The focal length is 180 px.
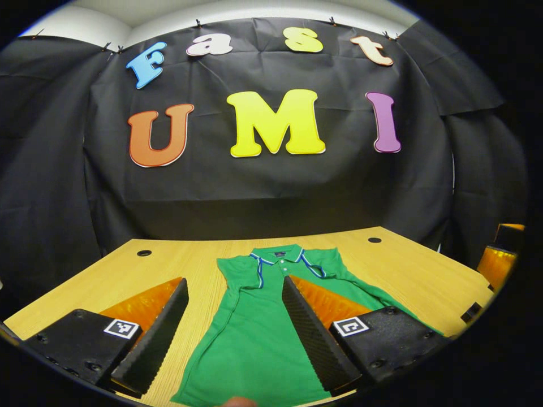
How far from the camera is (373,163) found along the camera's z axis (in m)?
0.656

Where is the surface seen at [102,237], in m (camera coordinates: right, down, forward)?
(-0.727, 0.171, 0.526)

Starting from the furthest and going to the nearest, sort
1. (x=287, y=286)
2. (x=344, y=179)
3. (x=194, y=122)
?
(x=344, y=179) > (x=194, y=122) > (x=287, y=286)

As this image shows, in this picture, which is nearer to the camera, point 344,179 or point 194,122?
point 194,122

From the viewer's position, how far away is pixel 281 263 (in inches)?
18.13

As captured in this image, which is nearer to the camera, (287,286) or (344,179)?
(287,286)

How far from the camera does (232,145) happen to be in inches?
22.90

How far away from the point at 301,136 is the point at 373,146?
32.6 cm

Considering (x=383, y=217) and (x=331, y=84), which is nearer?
(x=331, y=84)

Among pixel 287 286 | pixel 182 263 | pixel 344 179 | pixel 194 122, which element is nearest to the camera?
pixel 287 286

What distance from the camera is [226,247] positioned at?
56.5cm

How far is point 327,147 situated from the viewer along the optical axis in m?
0.617

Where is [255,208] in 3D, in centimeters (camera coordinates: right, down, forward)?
(-5.2, 1.9, 61.5)

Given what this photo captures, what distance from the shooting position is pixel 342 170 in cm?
63.3

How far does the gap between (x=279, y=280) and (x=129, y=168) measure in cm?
68.3

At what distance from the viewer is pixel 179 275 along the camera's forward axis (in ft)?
1.226

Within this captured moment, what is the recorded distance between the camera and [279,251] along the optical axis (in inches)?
20.88

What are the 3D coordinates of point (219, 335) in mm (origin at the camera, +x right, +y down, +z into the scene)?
(-68, 235, 204)

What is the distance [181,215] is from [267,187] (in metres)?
0.324

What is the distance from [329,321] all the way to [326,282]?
1.071 ft

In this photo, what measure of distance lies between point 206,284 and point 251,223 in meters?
0.310

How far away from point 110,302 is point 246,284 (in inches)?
12.16

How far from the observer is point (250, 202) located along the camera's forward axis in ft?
1.991
